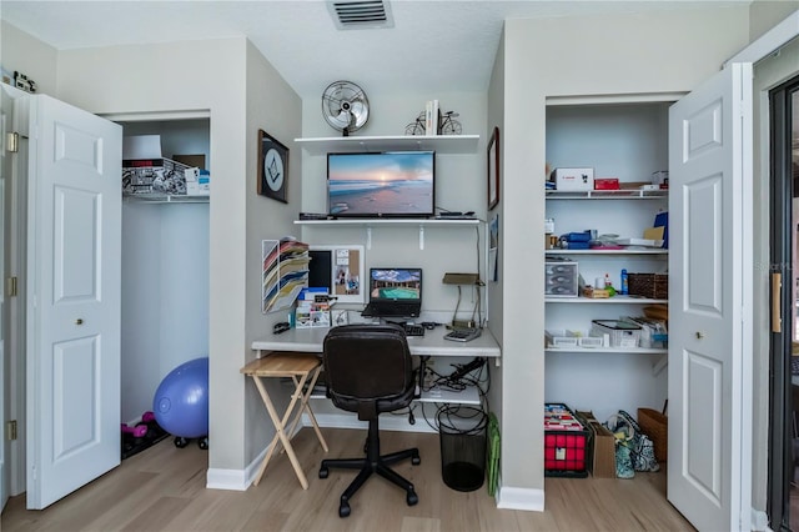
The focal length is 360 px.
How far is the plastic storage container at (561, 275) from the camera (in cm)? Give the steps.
Opposite edges: (561, 258), (561, 296)
Real size: about 25.1 cm
Size in pixels = 296 - 258 = 38 px
Depth = focal length * real size / size in pixels = 360 * 25.1 / 38 = 237.8 cm
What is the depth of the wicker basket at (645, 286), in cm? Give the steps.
Opposite edges: (627, 285), (668, 286)
Real size: about 25.7 cm
Size in pixels = sqrt((668 - 627)^2 + (286 - 285)^2) = 41 px
Depth = focal length * real size / size in pixels = 360 * 25.7 / 41 = 225.7 cm
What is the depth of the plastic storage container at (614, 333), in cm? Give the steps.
Opposite edges: (590, 331), (640, 334)
Real size: about 32.5 cm
Size in pixels = sqrt((640 - 590)^2 + (334 - 331)^2) = 50 px
Depth = focal length * real size / size in pixels = 360 * 32.5 / 50 = 234.0 cm
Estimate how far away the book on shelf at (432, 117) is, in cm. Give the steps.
Opposite edges: (432, 100), (432, 136)
Real size: about 25.3 cm
Size in pixels = 136 - 100 = 36 px
Depth = focal length * real size / size in pixels = 360 * 25.3 / 36 = 253.0 cm
